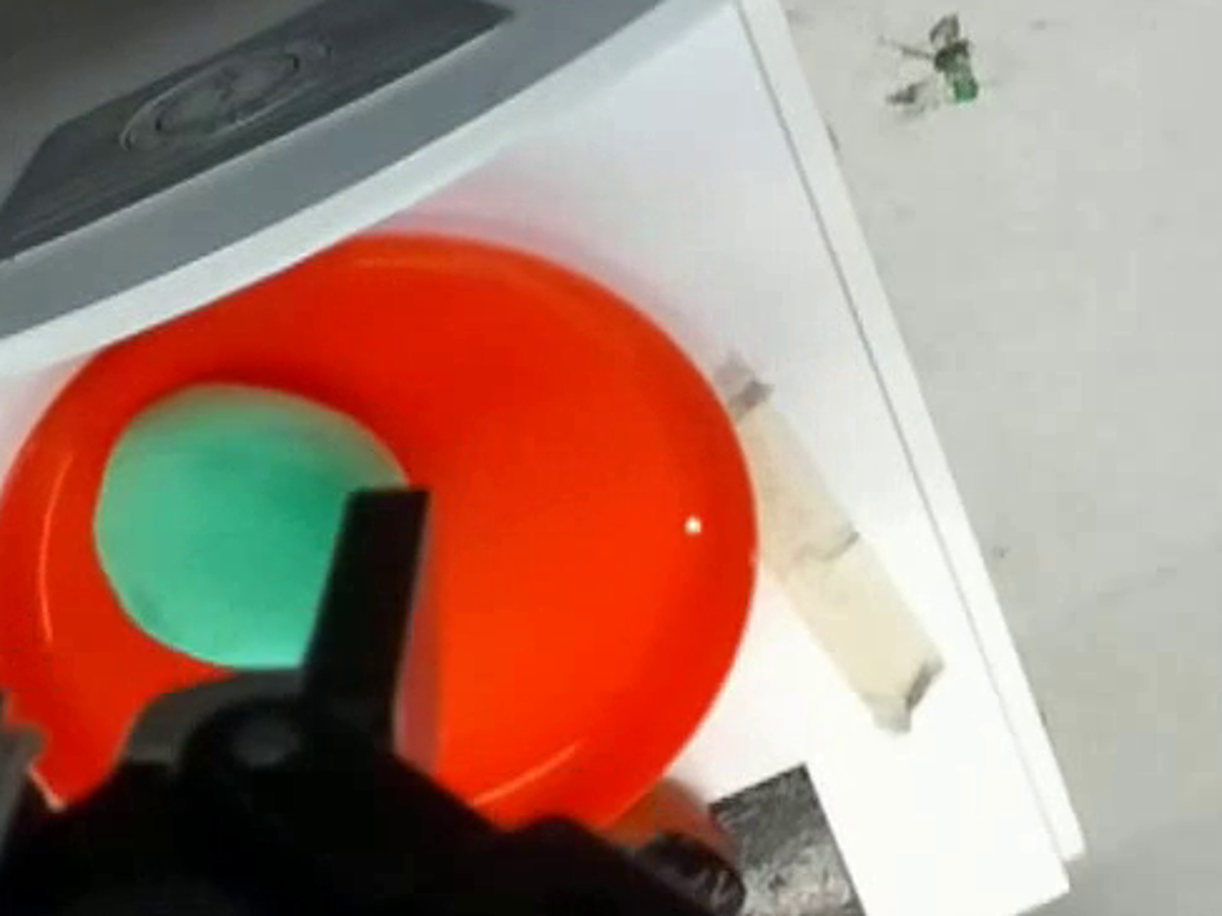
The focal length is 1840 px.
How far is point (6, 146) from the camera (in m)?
0.490
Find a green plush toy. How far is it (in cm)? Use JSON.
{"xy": [242, 468], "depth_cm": 38.2}
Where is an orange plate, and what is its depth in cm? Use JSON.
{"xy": [543, 410], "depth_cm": 44.0}
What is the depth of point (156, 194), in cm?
40.1
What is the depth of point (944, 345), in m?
1.406
